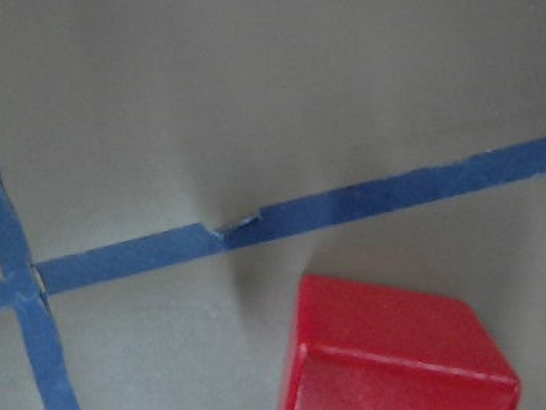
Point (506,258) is 0.0 cm above the table.
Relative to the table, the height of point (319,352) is 4.6 cm.
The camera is 17.5 cm above the table.
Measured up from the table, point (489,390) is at 4.8 cm.
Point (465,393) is 4.8 cm above the table.
